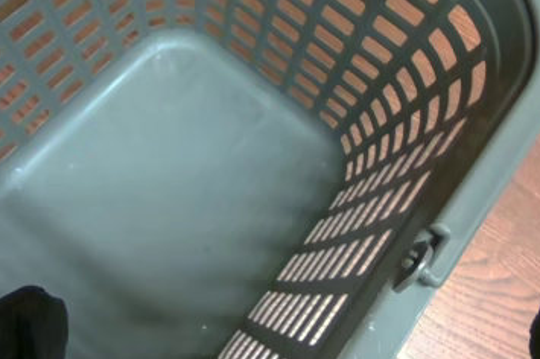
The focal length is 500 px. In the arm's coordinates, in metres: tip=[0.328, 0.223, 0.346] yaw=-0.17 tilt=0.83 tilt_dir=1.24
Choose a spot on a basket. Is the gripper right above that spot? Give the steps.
Basket: at (520, 3)
Going straight down, the gripper lands at: (220, 324)
Gap right in the picture ≈ 0.120 m
Gap up in the picture ≈ 0.141 m
Picture right, in the arm's axes = (cos(yaw), sin(yaw)) = (cos(-0.17), sin(-0.17)) = (0.986, -0.169)
Picture up, in the arm's axes = (-sin(yaw), cos(yaw)) = (0.169, 0.986)
Move = gap right × picture right + gap up × picture up = 0.120 × (0.986, -0.169) + 0.141 × (0.169, 0.986) = (0.142, 0.119) m
Target = tip + move = (0.328, 0.223) + (0.142, 0.119) = (0.470, 0.342) m
Distance to move = √(0.142² + 0.119²) = 0.185 m
Lined up (within 0.02 m)? 0.185 ≥ 0.02, so no
